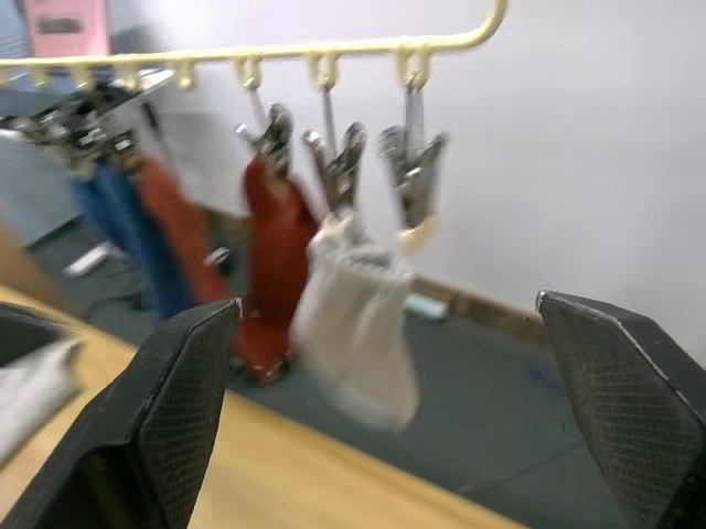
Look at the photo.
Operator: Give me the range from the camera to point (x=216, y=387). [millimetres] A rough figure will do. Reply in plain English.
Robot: Point (x=216, y=387) appears at a camera distance of 88 mm.
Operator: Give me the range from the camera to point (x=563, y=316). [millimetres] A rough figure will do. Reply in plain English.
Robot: Point (x=563, y=316) appears at a camera distance of 94 mm.
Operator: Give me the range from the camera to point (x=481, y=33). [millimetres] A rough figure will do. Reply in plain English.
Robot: Point (x=481, y=33) appears at a camera distance of 138 mm.
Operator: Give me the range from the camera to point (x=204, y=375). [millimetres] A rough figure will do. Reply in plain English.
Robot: Point (x=204, y=375) appears at a camera distance of 80 mm.
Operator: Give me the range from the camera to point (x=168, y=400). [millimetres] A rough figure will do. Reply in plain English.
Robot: Point (x=168, y=400) appears at a camera distance of 66 mm.
